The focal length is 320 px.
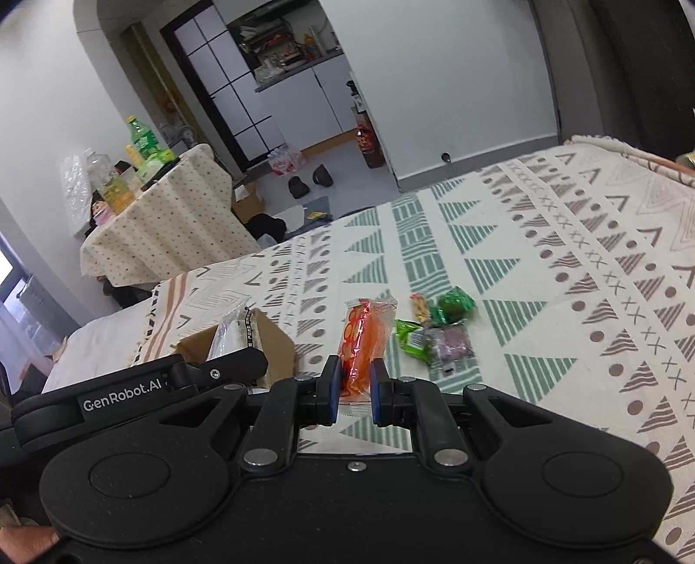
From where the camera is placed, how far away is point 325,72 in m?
2.15

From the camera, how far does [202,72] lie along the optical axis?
2428mm

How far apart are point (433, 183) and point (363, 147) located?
21.99 inches

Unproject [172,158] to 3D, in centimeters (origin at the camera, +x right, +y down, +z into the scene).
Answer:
(-57.3, -39.6, 83.6)

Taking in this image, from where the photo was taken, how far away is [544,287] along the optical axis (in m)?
0.34

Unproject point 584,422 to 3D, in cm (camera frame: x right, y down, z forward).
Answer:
(20.3, 12.2, 21.7)

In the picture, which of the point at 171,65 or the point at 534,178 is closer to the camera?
the point at 534,178

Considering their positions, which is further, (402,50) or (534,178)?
(402,50)

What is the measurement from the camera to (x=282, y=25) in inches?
84.52

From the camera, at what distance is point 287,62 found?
7.356ft

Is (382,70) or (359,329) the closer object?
(359,329)

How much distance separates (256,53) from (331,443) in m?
3.19

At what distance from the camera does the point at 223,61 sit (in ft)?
7.81

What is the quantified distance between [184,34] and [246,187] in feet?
6.50

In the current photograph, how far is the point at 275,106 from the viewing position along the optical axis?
2346 millimetres

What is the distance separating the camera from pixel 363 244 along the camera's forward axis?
56.8cm

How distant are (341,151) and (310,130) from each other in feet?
1.29

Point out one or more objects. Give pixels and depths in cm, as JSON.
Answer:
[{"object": "orange snack packet", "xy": [362, 342], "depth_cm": 13.7}, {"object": "box", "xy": [278, 342], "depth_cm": 37.5}]
